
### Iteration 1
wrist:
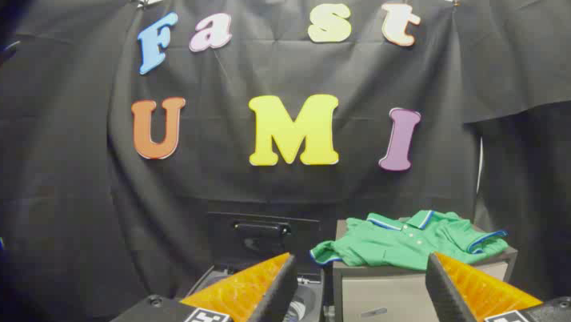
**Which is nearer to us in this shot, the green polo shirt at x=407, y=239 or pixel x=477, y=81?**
green polo shirt at x=407, y=239

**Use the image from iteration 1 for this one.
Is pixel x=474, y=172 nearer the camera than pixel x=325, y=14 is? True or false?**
true


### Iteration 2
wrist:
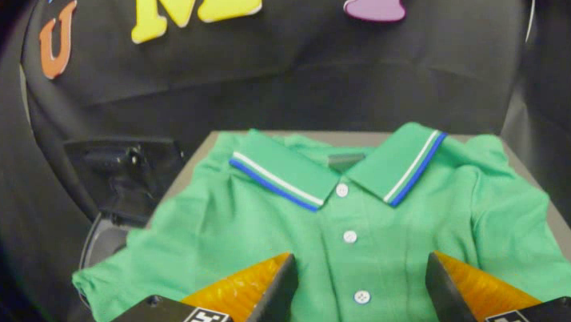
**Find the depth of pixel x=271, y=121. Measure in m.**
0.69


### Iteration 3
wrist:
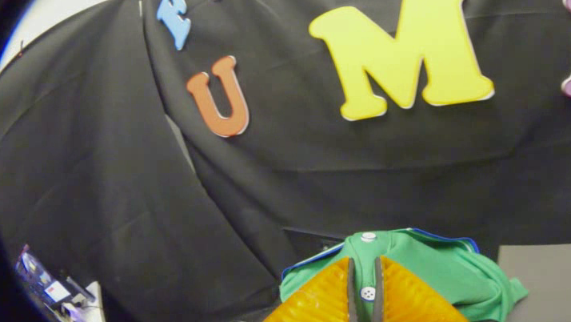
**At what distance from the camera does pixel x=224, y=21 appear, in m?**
0.73

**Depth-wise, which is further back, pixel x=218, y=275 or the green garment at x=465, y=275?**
pixel x=218, y=275

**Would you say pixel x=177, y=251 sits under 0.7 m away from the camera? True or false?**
false

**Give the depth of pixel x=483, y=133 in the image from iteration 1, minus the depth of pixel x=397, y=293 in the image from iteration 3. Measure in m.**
0.72

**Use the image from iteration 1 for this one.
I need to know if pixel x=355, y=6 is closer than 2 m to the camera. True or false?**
true

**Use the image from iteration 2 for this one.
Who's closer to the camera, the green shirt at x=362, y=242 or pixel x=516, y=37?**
green shirt at x=362, y=242

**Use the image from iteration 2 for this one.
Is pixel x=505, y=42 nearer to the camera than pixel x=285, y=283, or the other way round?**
pixel x=285, y=283

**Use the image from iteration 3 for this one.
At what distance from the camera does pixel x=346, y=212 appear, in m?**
0.83

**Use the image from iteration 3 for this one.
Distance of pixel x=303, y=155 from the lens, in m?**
0.81

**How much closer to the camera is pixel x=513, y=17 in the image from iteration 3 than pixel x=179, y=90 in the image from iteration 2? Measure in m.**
0.37

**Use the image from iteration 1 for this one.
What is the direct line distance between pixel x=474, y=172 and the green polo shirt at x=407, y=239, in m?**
0.62

